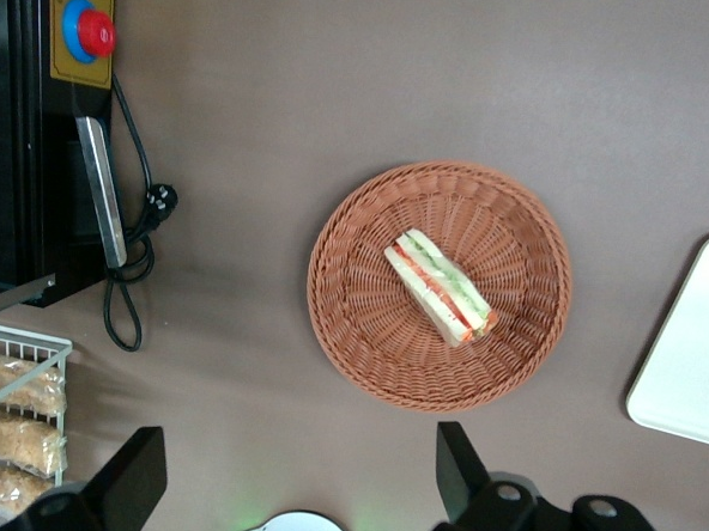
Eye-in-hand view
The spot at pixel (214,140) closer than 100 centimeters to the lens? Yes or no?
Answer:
yes
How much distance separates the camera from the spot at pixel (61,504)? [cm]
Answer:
10.0 centimeters
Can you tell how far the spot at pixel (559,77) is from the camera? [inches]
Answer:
19.9 inches
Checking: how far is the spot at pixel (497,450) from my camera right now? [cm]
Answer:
62.4 centimeters
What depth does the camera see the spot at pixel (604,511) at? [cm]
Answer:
9.5 centimeters
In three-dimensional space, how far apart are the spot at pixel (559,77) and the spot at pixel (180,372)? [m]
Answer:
0.591 meters
